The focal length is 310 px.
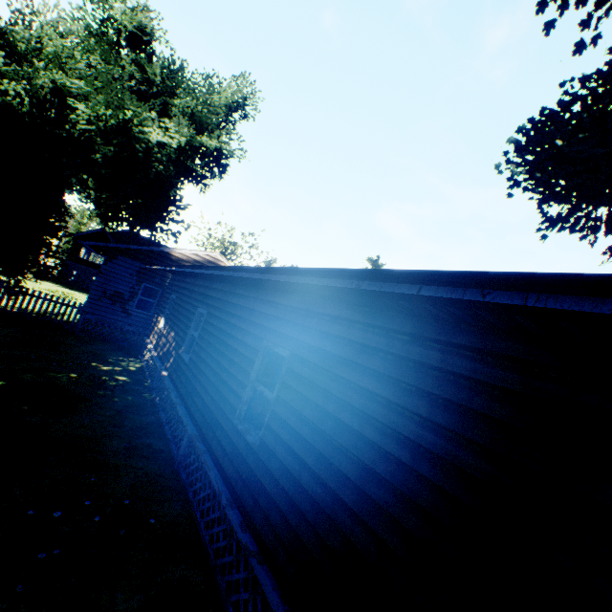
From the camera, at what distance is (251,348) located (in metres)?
6.03

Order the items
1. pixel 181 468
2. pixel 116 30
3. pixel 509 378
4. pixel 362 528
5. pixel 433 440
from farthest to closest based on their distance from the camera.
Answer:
pixel 116 30
pixel 181 468
pixel 362 528
pixel 433 440
pixel 509 378

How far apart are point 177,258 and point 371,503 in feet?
57.0

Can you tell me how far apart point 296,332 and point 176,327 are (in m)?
7.97

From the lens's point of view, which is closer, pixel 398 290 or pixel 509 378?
pixel 398 290

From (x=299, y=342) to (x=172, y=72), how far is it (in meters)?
38.7

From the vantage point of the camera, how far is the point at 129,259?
53.7ft

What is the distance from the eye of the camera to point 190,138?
28.6 metres

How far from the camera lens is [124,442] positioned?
739 centimetres

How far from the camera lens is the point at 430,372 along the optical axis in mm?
2932

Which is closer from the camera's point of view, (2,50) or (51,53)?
(2,50)

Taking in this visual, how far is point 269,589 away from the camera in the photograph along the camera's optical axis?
11.4 ft

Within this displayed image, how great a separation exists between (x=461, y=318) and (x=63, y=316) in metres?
18.3

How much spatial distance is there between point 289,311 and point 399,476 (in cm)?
317

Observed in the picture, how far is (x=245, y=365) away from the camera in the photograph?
6008 mm

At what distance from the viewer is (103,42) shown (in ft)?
89.4

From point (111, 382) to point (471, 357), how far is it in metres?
11.8

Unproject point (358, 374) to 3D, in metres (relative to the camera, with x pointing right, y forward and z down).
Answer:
(0.62, 3.64, 0.81)

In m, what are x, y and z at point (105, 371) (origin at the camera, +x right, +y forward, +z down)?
(-7.67, 11.71, 2.51)

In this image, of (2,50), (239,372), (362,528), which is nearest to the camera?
(362,528)

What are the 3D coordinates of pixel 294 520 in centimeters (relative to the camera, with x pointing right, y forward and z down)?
(-14, 367, 257)

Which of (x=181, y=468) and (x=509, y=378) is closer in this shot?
(x=509, y=378)

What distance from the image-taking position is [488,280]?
1.48 m
